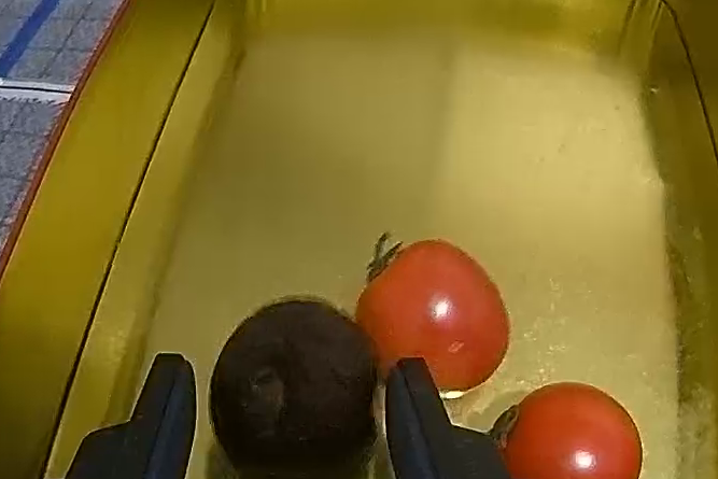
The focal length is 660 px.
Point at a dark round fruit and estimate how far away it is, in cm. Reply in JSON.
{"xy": [297, 374], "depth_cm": 12.2}
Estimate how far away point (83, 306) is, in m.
0.16
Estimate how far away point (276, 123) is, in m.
0.20
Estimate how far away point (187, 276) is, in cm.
17.1
